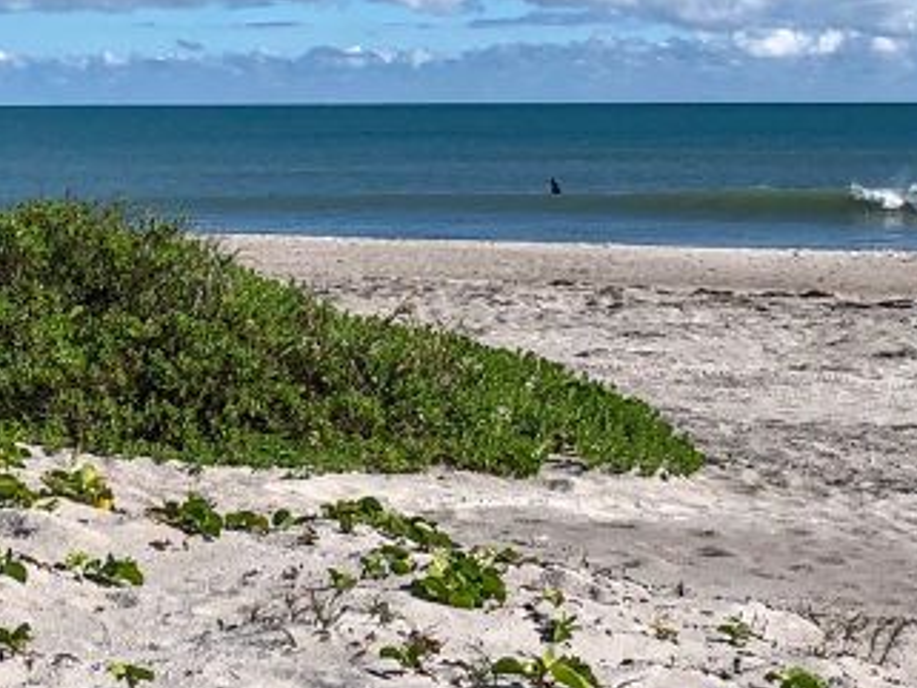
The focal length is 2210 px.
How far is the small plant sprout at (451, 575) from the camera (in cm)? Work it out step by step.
Endpoints: (408, 585), (506, 597)
Actual size ≈ 34.8 cm
Size in the image = √((506 − 408)² + (597 − 585)²) = 99 px
Depth = focal length × actual size ÷ size in the image = 2210 × 34.8 ÷ 99 = 776.8 cm
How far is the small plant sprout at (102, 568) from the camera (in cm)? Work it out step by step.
Endpoints: (60, 567), (143, 572)
Actual size ≈ 28.7 cm
Size in the image = √((143 − 60)² + (572 − 567)²) = 83 px
Depth = focal length × actual size ÷ size in the image = 2210 × 28.7 ÷ 83 = 764.2 cm
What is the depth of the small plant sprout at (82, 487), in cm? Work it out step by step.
Endpoints: (41, 478), (115, 498)
Actual size ≈ 30.8 cm
Size in the image = √((115 − 41)² + (498 − 478)²) = 77 px
Depth = focal length × actual size ÷ size in the image = 2210 × 30.8 ÷ 77 = 884.0 cm
